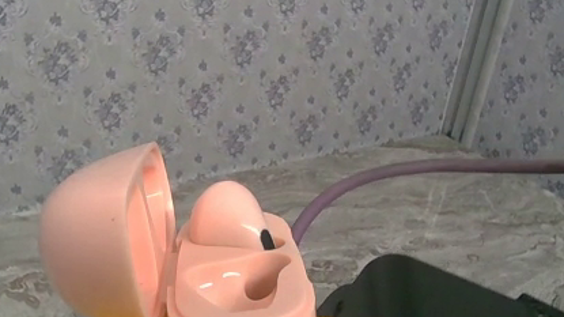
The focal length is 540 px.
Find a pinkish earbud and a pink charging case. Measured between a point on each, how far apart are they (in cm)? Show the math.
Pinkish earbud: at (227, 219), depth ≈ 9.0 cm
Pink charging case: at (234, 298), depth ≈ 7.6 cm
Gap across the image ≈ 0.9 cm
Depth gap = 9.0 − 7.6 = 1.4 cm
Distance = √(gap across the image² + depth gap²) = √(0.9² + 1.4²) = 1.7 cm
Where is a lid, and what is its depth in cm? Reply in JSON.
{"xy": [108, 223], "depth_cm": 6.6}
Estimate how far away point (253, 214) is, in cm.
9.2
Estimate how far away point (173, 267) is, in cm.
8.0
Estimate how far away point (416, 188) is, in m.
0.724
